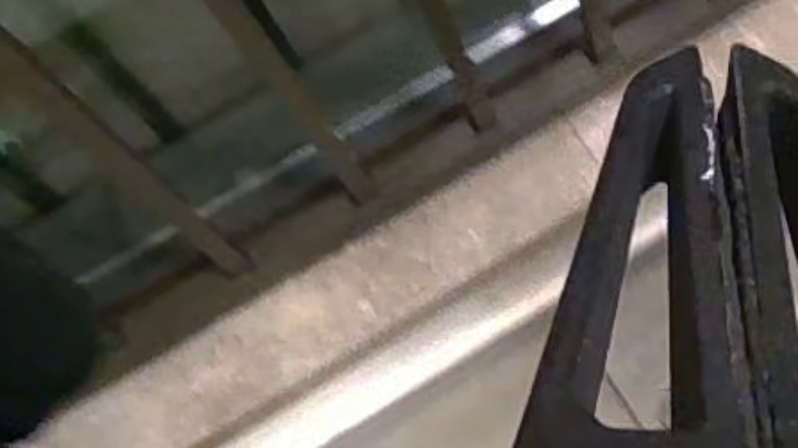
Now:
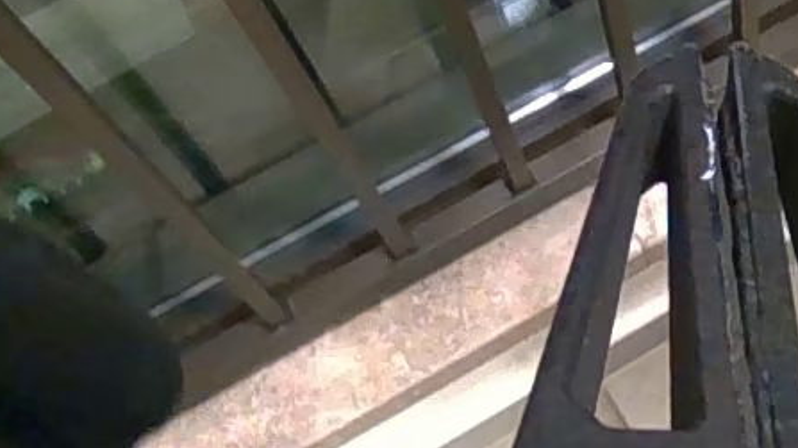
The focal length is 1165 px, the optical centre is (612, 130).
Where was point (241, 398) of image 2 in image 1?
[205, 349]
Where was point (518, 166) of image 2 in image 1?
[482, 106]
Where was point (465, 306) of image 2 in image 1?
[431, 249]
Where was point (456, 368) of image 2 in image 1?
[423, 312]
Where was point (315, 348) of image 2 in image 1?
[278, 296]
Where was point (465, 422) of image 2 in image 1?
[434, 365]
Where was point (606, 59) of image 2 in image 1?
out of view
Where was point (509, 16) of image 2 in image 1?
out of view
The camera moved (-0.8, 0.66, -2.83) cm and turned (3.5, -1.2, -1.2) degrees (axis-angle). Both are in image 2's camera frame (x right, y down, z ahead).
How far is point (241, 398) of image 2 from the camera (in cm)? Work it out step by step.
Same point in image 1: (205, 349)
Lens distortion: small
Corrected for the turn = (205, 349) rotated by (-3.5, 1.2, 1.2) degrees = (222, 413)
Parallax in x = 222 - 241 = -19 px
Pixels from centre = 222 - 612 = -390 px
Depth = (focal length * move right - pixels from centre * move ahead) / parallax = (1165 * (-0.8) - (-390) * (-2.83)) / (-19) = (-932 - 1103.7) / (-19) = -2035.7 / (-19) = 107.1 cm
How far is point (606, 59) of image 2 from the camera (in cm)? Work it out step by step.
Same point in image 1: out of view, so can't triangulate
Estimated depth: about 109.7 cm
